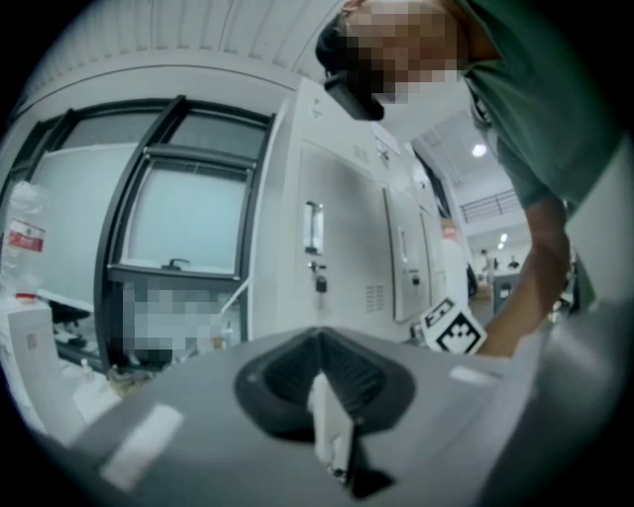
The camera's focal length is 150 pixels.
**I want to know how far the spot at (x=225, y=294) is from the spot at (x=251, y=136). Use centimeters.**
137.8 cm

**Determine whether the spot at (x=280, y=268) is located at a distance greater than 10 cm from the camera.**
Yes

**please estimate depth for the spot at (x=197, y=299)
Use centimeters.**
69.8 cm

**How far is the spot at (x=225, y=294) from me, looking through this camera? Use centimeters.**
78.6 cm

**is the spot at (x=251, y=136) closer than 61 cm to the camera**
No

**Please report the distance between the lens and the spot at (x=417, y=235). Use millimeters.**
518 mm

